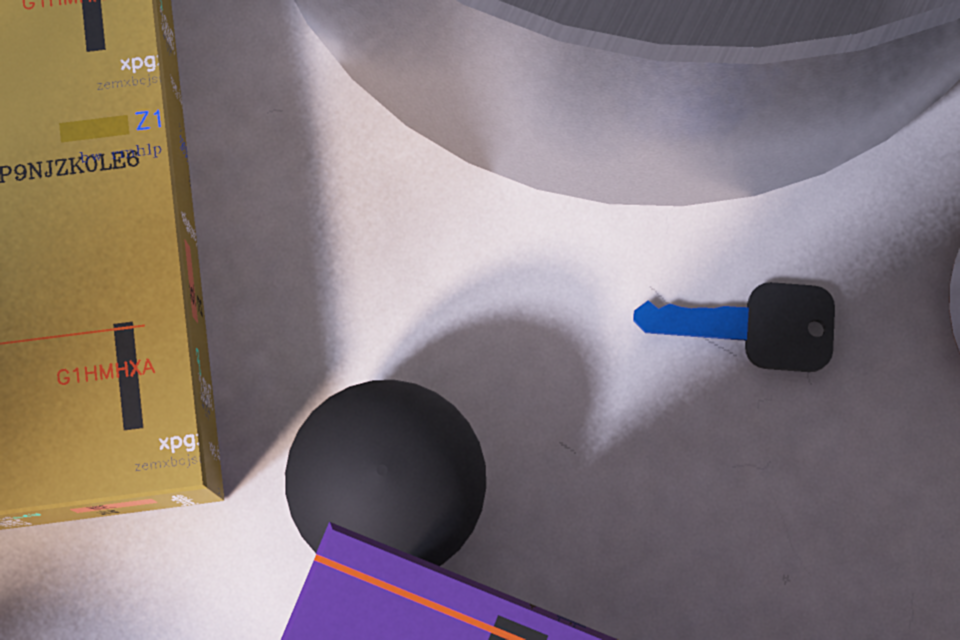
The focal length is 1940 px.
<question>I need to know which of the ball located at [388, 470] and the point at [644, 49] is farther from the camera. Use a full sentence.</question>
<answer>Given the ball located at [388, 470] and the point at [644, 49], the farther one from the lens is the ball located at [388, 470].</answer>
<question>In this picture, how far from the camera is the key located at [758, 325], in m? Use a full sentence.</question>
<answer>From the lens, the key located at [758, 325] is about 0.437 metres away.</answer>
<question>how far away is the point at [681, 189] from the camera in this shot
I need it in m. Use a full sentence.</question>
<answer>The depth at the point at [681, 189] is 0.427 metres.</answer>
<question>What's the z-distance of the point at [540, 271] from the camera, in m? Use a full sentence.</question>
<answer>The point at [540, 271] lies at roughly 0.441 metres from the camera.</answer>
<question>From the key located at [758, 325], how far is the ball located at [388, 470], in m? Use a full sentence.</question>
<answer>Taking depth into account, the key located at [758, 325] and the ball located at [388, 470] are 0.098 metres apart.</answer>
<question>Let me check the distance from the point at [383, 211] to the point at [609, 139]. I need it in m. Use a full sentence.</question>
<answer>The real-world distance between the point at [383, 211] and the point at [609, 139] is approximately 0.074 metres.</answer>
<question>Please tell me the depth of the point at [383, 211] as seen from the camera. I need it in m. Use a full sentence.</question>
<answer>Along the camera's viewing axis, the point at [383, 211] is 0.444 metres out.</answer>
